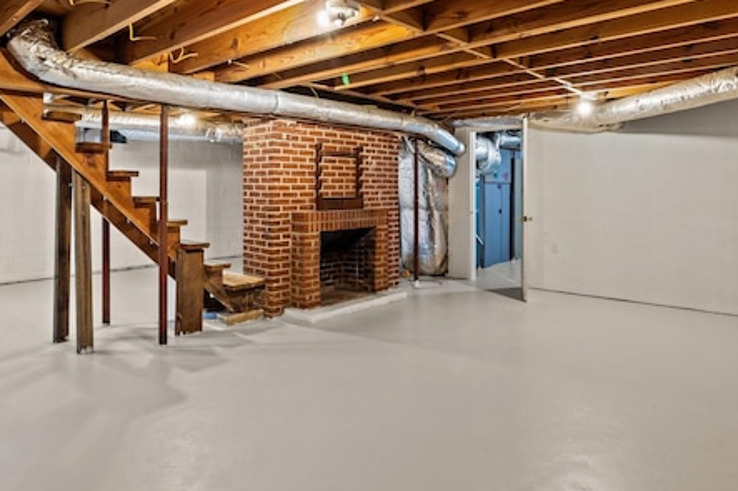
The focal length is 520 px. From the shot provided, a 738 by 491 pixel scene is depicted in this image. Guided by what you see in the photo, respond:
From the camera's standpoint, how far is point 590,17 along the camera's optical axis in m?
2.53

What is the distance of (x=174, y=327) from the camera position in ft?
14.2

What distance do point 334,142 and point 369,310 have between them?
5.47ft

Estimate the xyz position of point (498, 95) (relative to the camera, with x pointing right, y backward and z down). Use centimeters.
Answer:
(120, -473, -138)

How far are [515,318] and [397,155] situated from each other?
234 centimetres

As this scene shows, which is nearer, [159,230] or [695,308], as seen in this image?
[159,230]

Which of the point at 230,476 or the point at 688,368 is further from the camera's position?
the point at 688,368

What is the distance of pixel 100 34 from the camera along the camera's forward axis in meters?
2.69

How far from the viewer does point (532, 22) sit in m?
2.74

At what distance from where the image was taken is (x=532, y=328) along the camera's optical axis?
424cm

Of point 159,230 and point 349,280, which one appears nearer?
point 159,230

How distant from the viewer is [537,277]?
6.04 m

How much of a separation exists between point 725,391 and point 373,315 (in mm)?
2704

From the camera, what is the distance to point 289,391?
2.94 metres

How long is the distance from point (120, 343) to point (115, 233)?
402 cm

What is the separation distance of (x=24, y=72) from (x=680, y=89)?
4439 millimetres

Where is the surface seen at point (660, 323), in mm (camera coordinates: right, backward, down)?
(2466, -4380, 657)

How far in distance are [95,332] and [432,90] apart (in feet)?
11.4

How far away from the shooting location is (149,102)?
3.49m

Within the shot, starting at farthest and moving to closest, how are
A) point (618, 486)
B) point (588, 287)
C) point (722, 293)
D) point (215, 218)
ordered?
point (215, 218)
point (588, 287)
point (722, 293)
point (618, 486)

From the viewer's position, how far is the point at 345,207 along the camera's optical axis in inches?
205

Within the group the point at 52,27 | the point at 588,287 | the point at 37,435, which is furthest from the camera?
the point at 588,287

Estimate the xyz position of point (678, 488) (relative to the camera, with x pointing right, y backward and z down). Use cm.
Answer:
(118, -199, 92)
